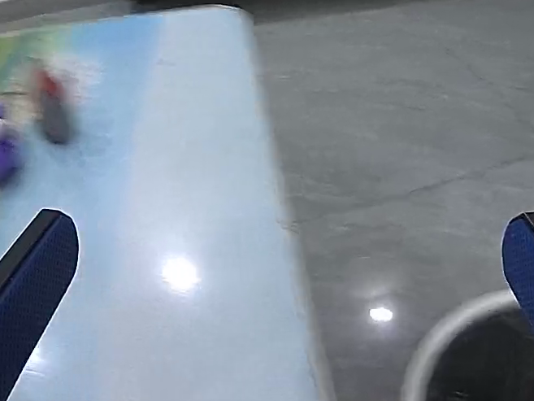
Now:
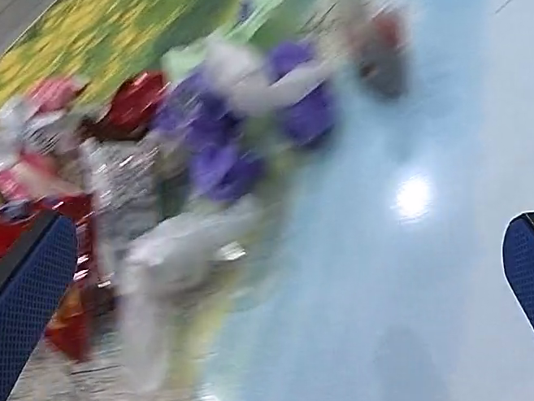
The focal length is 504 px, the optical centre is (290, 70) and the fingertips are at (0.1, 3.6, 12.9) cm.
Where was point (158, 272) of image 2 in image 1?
out of view
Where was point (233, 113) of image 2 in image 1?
out of view
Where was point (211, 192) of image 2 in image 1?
out of view
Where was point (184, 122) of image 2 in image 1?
out of view
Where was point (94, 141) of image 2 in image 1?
out of view
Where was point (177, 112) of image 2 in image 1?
out of view
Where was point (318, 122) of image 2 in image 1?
[0, 163]
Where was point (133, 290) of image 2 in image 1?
out of view
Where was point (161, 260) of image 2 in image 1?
out of view
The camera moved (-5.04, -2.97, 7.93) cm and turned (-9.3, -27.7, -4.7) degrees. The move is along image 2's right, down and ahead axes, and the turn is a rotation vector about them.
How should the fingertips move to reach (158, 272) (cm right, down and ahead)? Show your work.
Match in image 1: out of view, so can't triangulate
Estimated depth ≈ 20.7 cm
Right of the camera ≈ -5.9 cm
Down from the camera ≈ 9.1 cm
Offset = (right, down, depth) - fingertips = (-5.9, 9.1, 20.7) - (0.1, 3.6, 12.9) = (-6.0, 5.5, 7.8) cm
Between the fingers? no
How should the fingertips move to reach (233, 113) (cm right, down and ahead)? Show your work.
Match in image 1: out of view, so can't triangulate
Estimated depth ≈ 27.5 cm
Right of the camera = (x - centre x) · depth / focal length = (233 - 290) · 27.5 / 504 = -3.1 cm
Down from the camera = (y - centre y) · depth / focal length = (113 - 70) · 27.5 / 504 = 2.3 cm
Offset = (right, down, depth) - fingertips = (-3.1, 2.3, 27.5) - (0.1, 3.6, 12.9) = (-3.2, -1.3, 14.6) cm
Between the fingers? no
